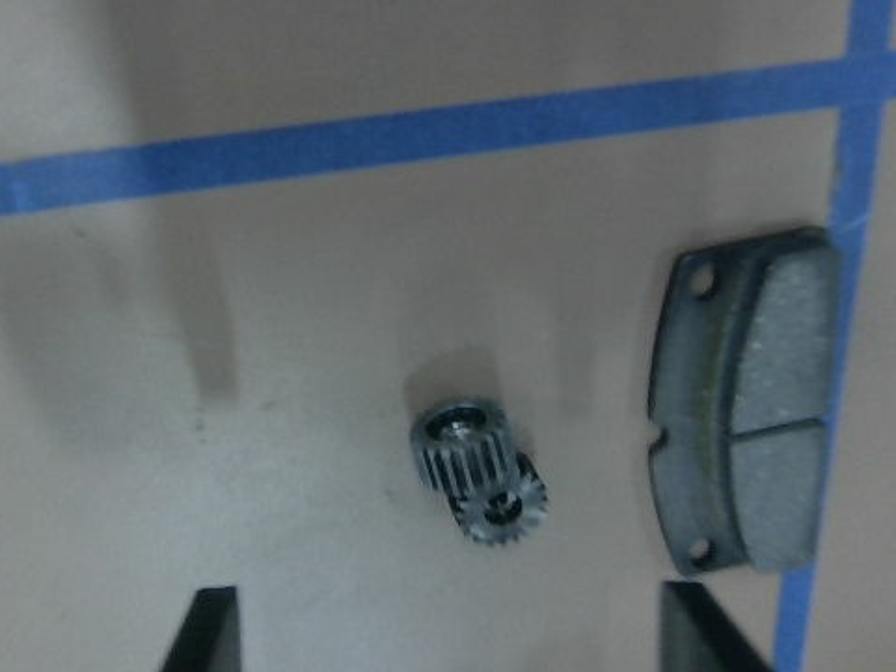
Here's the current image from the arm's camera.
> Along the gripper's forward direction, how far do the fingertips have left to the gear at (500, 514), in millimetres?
38 mm
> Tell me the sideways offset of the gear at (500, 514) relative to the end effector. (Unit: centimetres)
right by 1.5 cm
